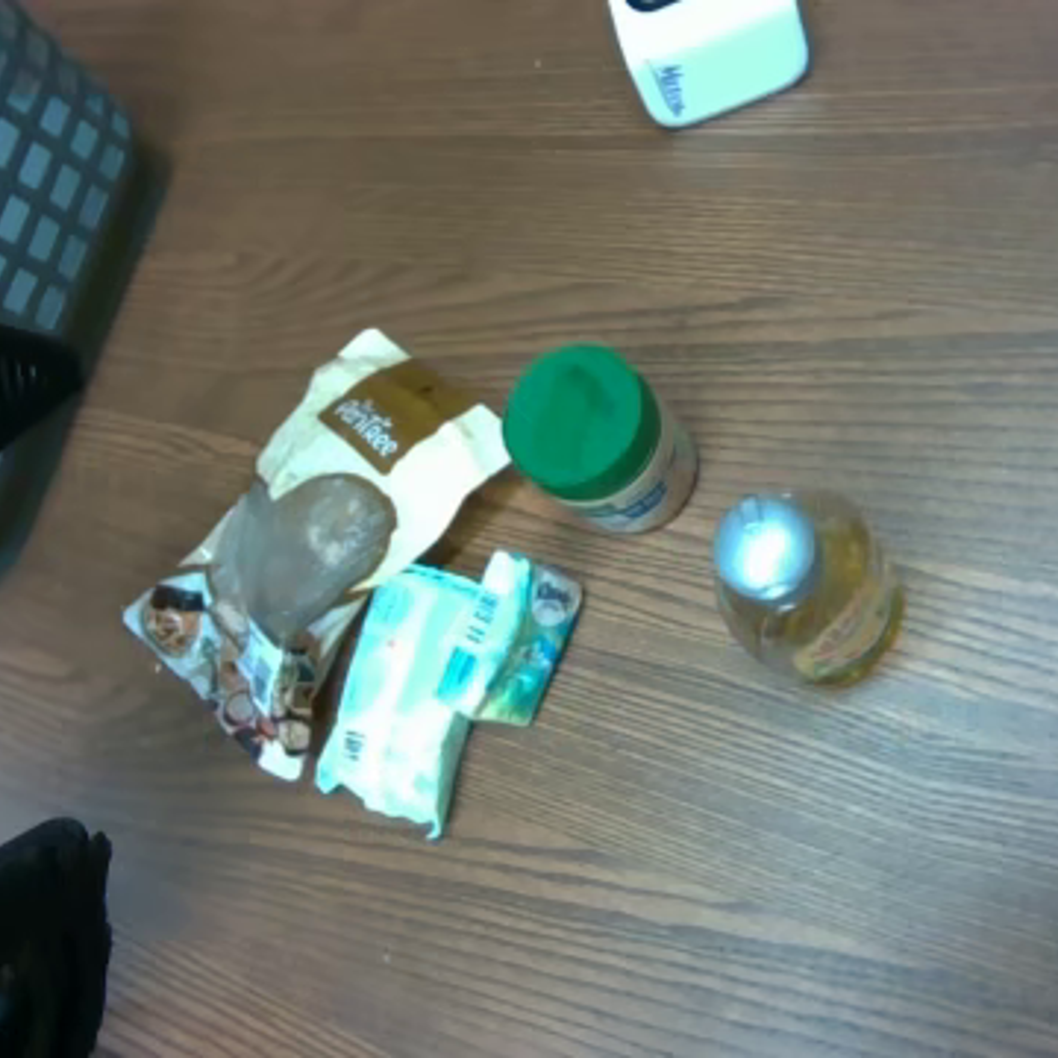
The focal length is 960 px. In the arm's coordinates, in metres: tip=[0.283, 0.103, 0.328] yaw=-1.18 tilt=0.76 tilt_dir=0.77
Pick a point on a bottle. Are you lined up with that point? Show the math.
Bottle: at (603, 451)
Where the gripper would land if lowered vertically: (887, 807)
Offset right in the image ≈ -0.099 m
Offset up in the image ≈ 0.143 m
Image right, in the arm's axes = (cos(yaw), sin(yaw)) = (cos(-1.18), sin(-1.18)) = (0.381, -0.925)
Image up, in the arm's axes = (-sin(yaw), cos(yaw)) = (0.925, 0.381)
Move = offset right · image right + offset up · image up = -0.099 · (0.381, -0.925) + 0.143 · (0.925, 0.381) = (0.095, 0.146) m
Target = tip + move = (0.283, 0.103) + (0.095, 0.146) = (0.378, 0.249) m
Length of the move = √(0.095² + 0.146²) = 0.174 m
Lined up (within 0.02 m)? 0.174 ≥ 0.02, so no
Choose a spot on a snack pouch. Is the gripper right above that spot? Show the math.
Snack pouch: at (380, 451)
Where the gripper would land if lowered vertically: (887, 807)
Offset right in the image ≈ -0.243 m
Offset up in the image ≈ 0.177 m
Image right, in the arm's axes = (cos(yaw), sin(yaw)) = (cos(-1.18), sin(-1.18)) = (0.381, -0.925)
Image up, in the arm's axes = (-sin(yaw), cos(yaw)) = (0.925, 0.381)
Move = offset right · image right + offset up · image up = -0.243 · (0.381, -0.925) + 0.177 · (0.925, 0.381) = (0.071, 0.292) m
Target = tip + move = (0.283, 0.103) + (0.071, 0.292) = (0.354, 0.395) m
Length of the move = √(0.071² + 0.292²) = 0.301 m
Lined up (within 0.02 m)? 0.301 ≥ 0.02, so no
